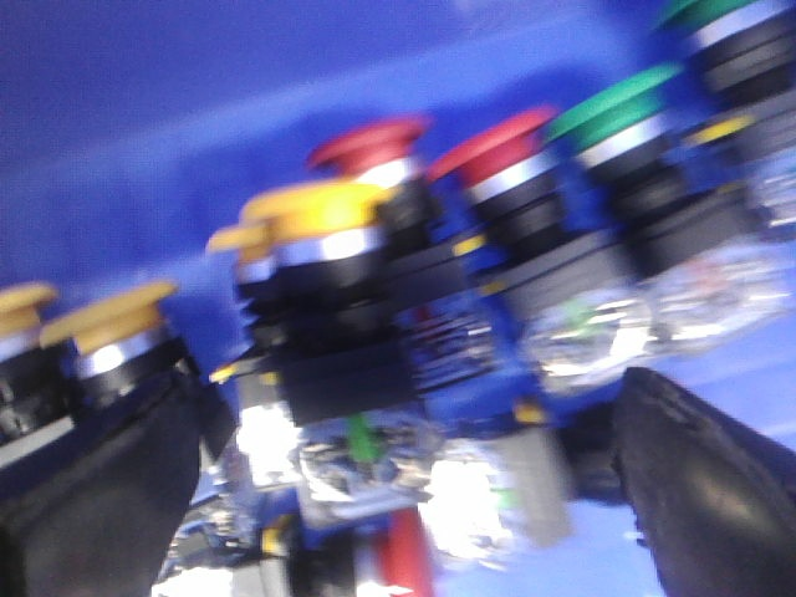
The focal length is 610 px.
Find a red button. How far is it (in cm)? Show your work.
Location: (506, 143)
Endpoints: (485, 131), (504, 169)
Apparent size = √((504 - 485)² + (169 - 131)²) = 42 px
Real size ≈ 1.1 cm
Depth = focal length × real size / apparent size = 610 × 1.1 / 42 = 16.0 cm
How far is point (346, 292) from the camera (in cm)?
14.7
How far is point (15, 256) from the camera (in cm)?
18.9
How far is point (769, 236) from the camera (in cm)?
16.3
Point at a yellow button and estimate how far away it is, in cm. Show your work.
Location: (128, 314)
Endpoints: (104, 300), (119, 340)
Apparent size = √((119 - 104)² + (340 - 300)²) = 43 px
Real size ≈ 1.1 cm
Depth = focal length × real size / apparent size = 610 × 1.1 / 43 = 15.6 cm
